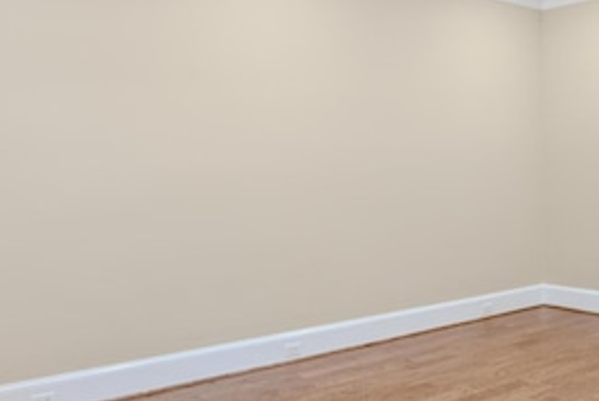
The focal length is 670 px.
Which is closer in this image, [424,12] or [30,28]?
[30,28]

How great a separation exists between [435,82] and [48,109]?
2864 millimetres

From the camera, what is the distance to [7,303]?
12.7 feet

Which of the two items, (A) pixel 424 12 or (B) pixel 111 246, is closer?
(B) pixel 111 246

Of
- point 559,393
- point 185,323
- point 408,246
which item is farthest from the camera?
point 408,246

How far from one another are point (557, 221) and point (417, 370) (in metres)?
2.45

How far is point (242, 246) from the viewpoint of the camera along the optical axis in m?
4.55

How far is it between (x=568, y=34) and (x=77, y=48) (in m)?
4.05

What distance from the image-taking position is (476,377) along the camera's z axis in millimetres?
4042

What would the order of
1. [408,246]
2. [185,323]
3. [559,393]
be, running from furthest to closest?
1. [408,246]
2. [185,323]
3. [559,393]

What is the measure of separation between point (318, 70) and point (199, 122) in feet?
3.16

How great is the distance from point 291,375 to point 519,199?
2729 mm

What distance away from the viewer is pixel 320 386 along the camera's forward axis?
4.13m

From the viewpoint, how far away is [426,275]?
5.37m

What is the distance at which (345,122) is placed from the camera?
4941mm

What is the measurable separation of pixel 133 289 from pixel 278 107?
1.48m

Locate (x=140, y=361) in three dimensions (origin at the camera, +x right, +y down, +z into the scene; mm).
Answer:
(-876, 937, 4227)

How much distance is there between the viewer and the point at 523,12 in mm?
5875

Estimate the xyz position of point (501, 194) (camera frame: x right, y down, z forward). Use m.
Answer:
(1.81, -0.05, 5.75)

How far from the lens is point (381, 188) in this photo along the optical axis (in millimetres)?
5126

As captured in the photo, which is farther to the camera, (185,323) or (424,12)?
(424,12)

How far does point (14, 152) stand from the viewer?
3.87 meters

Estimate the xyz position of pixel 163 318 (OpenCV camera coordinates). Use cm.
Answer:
(-77, 70, 430)
